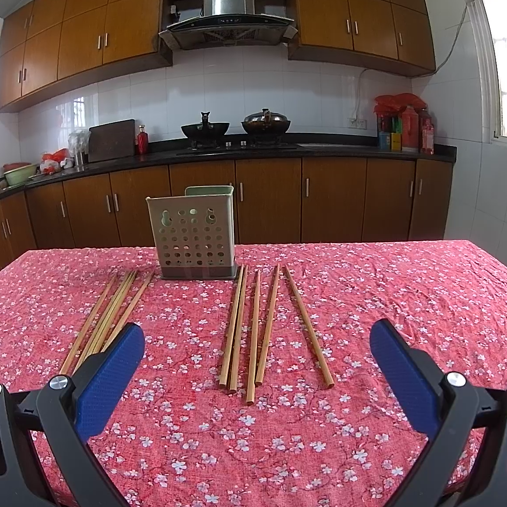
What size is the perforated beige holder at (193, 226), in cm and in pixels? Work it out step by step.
Physical span ~ 15.3 cm
Edge pixels: (189, 187), (193, 279)
Span in pixels = sqrt((193 - 189)**2 + (279 - 187)**2) = 92 px
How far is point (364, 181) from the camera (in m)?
1.544
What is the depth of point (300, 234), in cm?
164.9
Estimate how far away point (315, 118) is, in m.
1.899
